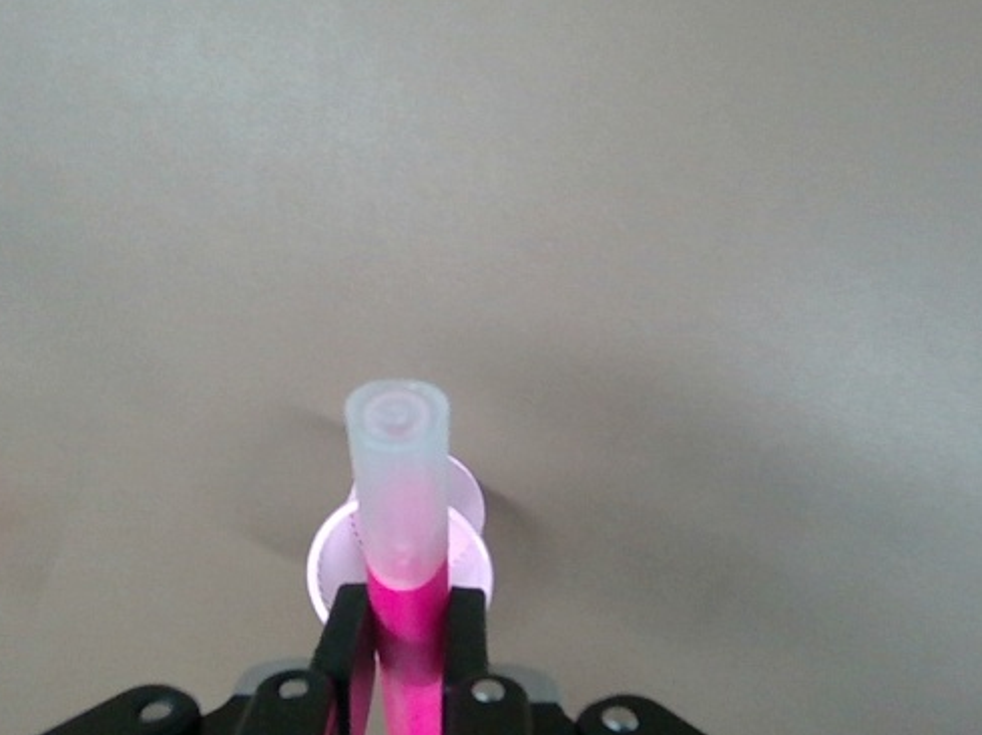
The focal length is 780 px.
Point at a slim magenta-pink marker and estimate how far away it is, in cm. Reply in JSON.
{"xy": [396, 418], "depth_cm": 11.7}
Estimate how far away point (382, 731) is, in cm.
49.3
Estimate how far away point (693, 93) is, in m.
0.429
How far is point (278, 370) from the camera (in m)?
0.459
